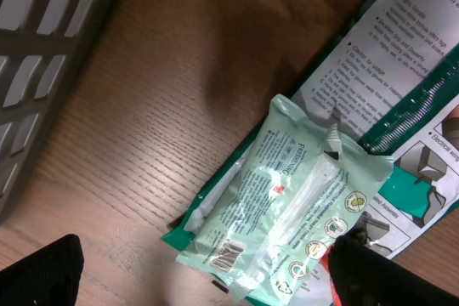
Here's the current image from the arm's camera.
Q: What is the current distance between the fingertips and the pale green wipes packet at (291,204)? (Unit: millimeters) Format: JSON
A: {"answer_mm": 89}
